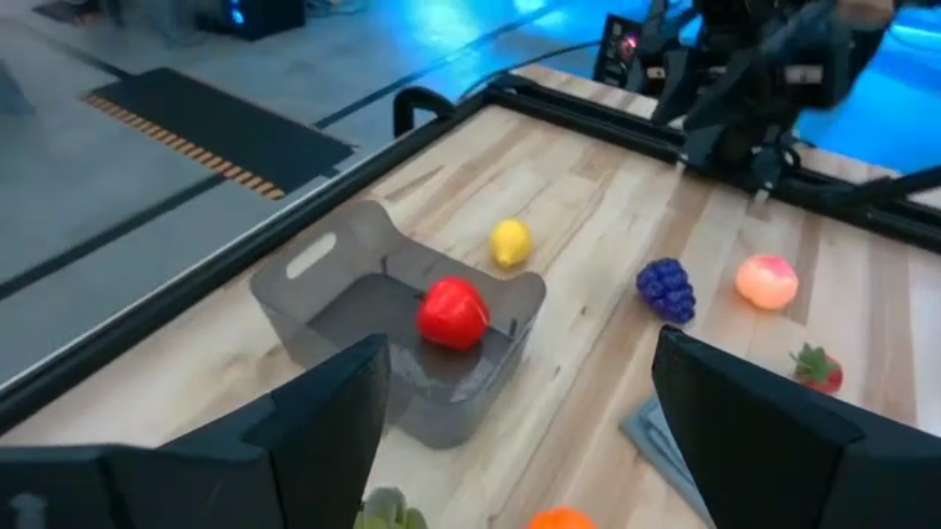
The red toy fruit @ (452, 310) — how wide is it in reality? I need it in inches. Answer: 2.2 inches
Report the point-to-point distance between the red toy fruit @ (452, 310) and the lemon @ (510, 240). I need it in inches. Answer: 4.8 inches
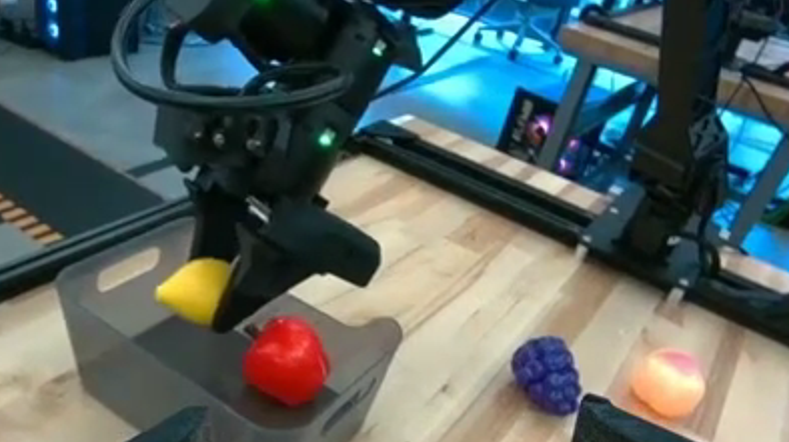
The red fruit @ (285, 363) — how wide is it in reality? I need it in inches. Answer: 2.1 inches
